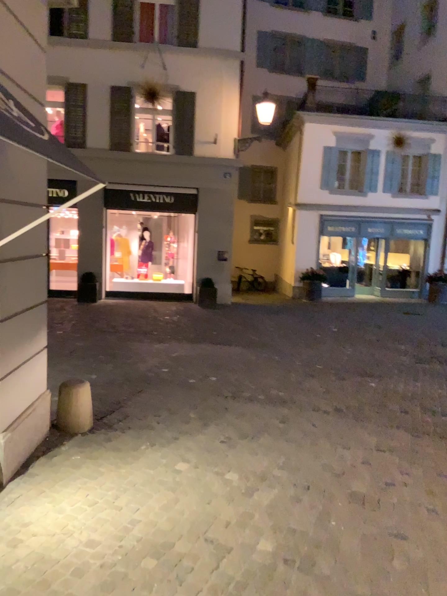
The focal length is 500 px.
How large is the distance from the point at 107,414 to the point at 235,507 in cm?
198

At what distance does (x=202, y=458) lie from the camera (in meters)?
3.99

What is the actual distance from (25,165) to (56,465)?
2.25 meters

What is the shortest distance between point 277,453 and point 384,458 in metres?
0.92

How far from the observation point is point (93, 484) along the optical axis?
345cm

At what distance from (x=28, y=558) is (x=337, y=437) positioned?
2.86 metres

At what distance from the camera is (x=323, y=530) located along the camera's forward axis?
3047 millimetres

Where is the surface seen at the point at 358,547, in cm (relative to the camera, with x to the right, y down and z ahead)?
(80, 150, 290)

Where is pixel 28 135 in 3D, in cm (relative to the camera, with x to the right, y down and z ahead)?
(-84, -67, 212)

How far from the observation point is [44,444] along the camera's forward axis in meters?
4.05

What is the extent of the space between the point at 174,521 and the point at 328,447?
1791 mm

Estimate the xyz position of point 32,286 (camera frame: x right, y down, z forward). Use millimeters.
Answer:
(-1490, -40, 3883)

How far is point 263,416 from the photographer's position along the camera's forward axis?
497 centimetres

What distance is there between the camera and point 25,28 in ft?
11.6

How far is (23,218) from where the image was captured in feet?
12.2

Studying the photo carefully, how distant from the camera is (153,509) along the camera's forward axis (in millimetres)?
3172

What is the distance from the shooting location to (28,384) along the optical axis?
12.6ft
